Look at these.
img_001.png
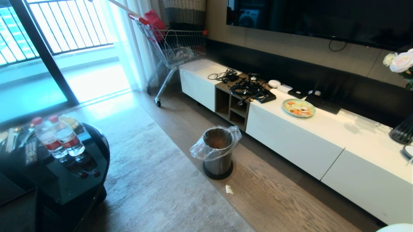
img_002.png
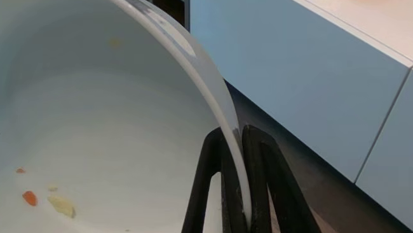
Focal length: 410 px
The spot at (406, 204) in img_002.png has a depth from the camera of 73 centimeters.
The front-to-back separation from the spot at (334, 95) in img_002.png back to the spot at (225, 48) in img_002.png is 24 centimeters.
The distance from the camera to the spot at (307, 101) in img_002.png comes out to 85 centimeters.
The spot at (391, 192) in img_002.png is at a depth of 75 centimeters.
